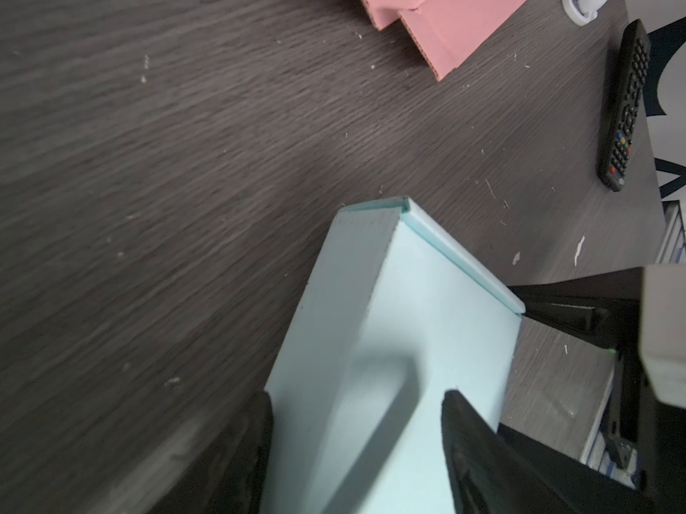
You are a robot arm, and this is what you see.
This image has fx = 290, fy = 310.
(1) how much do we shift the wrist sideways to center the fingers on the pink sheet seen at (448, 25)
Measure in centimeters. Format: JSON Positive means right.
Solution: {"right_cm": 5.9}
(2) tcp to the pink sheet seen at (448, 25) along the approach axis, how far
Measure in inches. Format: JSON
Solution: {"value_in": 5.8}
